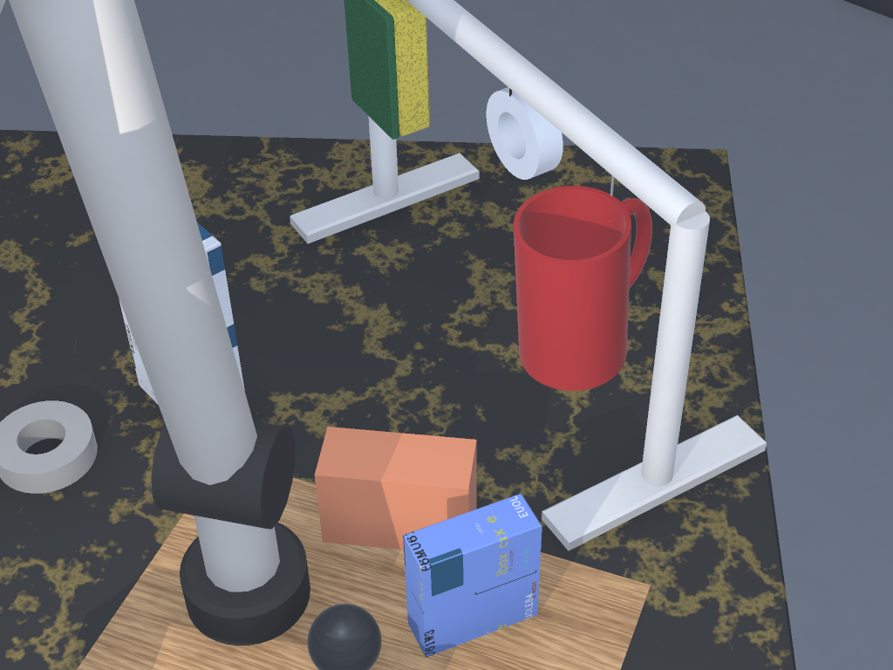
> nearer the camera? the sponge seen at (389, 64) or the ball seen at (344, 639)
Answer in a sentence.
It's the ball.
> How far is the box seen at (473, 574) from where the picture was taken (inches)? Tell me briefly.
Around 31 inches.
> For this image, determine the depth of the point at (379, 3). In inches, please. Answer in a sentence.
It's roughly 38 inches from the lens.
